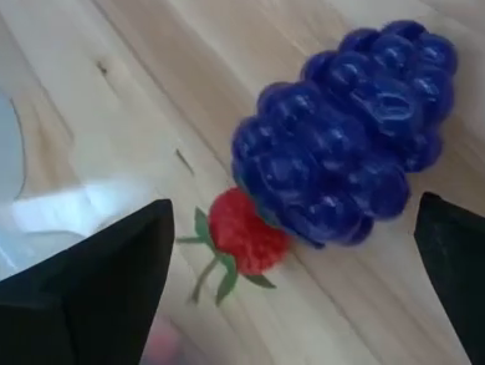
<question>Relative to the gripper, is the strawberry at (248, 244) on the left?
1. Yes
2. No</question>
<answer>1.</answer>
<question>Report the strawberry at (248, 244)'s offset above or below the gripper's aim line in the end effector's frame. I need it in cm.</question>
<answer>Down by 2 cm.</answer>
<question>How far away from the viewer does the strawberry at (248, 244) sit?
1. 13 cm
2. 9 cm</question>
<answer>1.</answer>
